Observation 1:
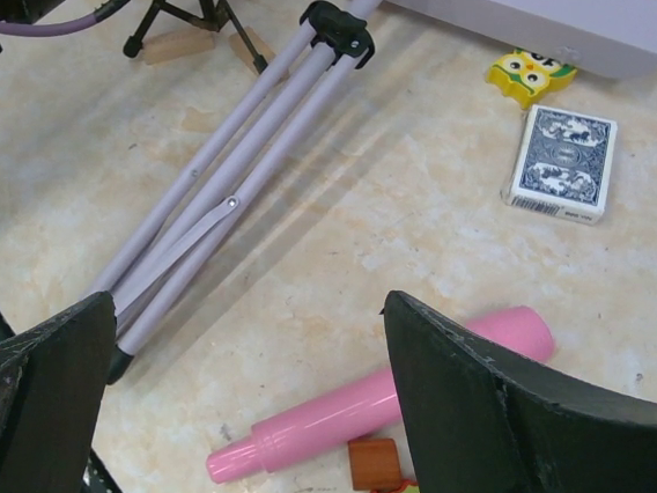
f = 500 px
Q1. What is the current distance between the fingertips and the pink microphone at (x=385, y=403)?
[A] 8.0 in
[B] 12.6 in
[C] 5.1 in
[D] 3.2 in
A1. [A] 8.0 in

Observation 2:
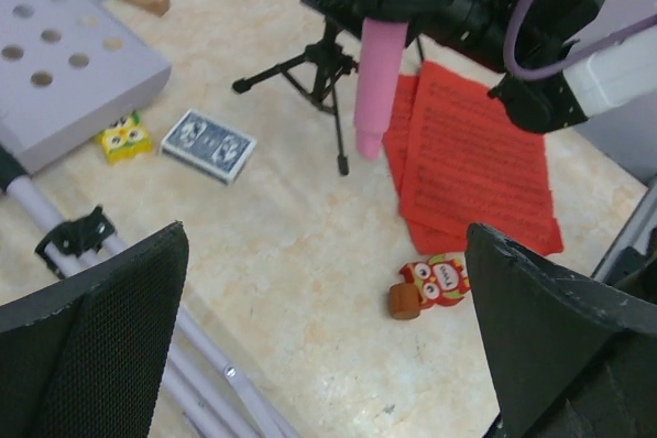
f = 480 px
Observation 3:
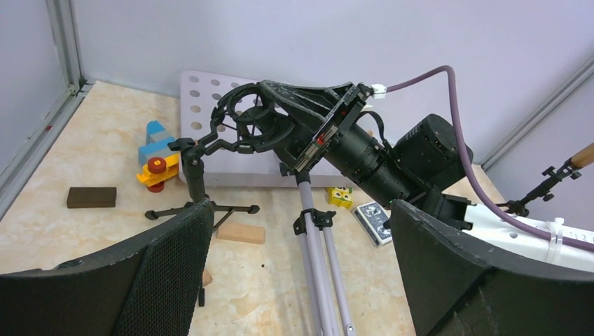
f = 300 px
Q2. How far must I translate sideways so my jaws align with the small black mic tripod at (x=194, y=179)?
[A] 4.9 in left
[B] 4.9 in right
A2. [A] 4.9 in left

